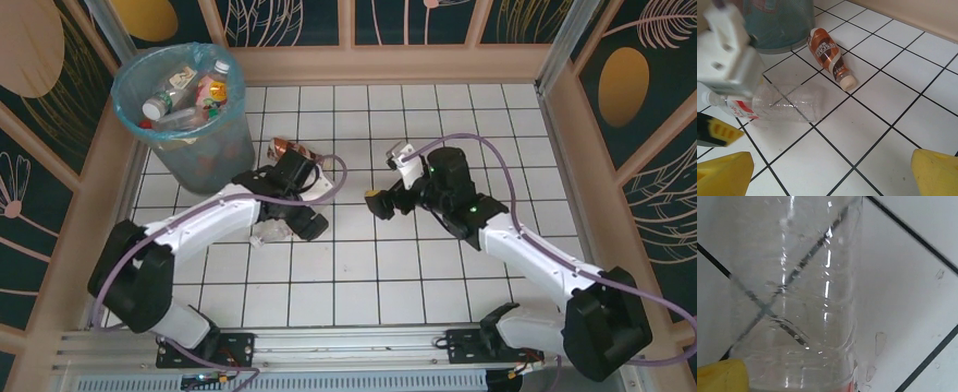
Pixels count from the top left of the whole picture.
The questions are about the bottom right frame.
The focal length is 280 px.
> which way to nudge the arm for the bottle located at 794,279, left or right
left
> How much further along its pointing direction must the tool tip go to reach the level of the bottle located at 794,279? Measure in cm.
Still 9.1 centimeters.
